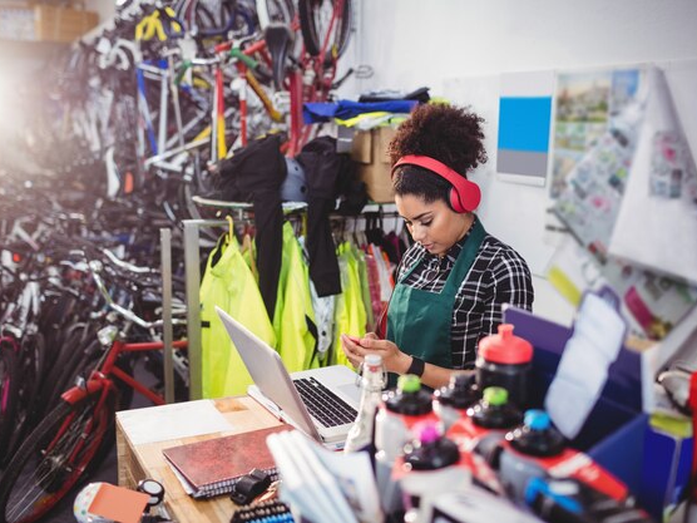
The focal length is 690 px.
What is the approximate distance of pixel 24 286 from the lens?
11.4 feet

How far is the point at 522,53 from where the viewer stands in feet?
8.78

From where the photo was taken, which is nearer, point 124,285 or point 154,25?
point 124,285

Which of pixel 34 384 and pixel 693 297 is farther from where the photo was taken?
pixel 34 384

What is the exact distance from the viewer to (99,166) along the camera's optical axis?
6.67m

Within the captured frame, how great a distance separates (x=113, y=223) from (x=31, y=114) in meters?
4.32

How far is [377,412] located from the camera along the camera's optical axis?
3.36 feet

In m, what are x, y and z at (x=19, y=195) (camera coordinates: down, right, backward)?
(-0.56, -2.76, -5.76)

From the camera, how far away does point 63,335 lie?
3.37 meters

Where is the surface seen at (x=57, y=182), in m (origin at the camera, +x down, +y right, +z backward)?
(-0.75, -2.78, -6.54)

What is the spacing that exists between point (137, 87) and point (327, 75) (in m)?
2.87

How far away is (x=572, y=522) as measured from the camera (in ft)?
2.39

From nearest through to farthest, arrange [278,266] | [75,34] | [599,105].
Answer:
[599,105] → [278,266] → [75,34]

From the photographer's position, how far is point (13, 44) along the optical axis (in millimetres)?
8469

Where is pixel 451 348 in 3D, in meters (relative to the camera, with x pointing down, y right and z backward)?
(0.23, 0.27, -1.81)

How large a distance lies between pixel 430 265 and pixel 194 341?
1243 millimetres

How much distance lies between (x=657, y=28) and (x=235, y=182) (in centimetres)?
162

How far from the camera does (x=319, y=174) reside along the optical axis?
2785 mm

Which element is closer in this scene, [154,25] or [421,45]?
[421,45]

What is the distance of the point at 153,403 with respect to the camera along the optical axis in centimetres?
355

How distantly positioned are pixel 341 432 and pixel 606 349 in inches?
33.5

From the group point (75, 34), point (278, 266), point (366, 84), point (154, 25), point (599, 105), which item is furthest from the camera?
point (75, 34)

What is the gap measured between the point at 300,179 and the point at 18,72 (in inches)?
293
